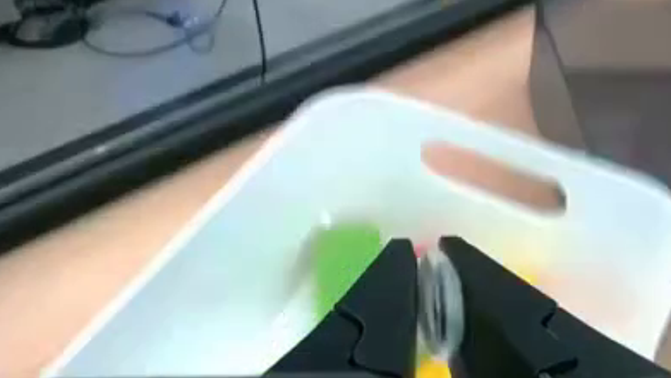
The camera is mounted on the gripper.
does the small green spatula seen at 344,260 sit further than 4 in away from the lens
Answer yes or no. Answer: yes
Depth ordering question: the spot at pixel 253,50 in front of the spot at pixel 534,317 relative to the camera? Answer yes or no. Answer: no
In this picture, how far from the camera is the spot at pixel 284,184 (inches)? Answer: 8.1 in
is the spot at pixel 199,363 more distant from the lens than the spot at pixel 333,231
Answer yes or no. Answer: no
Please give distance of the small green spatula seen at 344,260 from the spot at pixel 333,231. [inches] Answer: 0.7 in
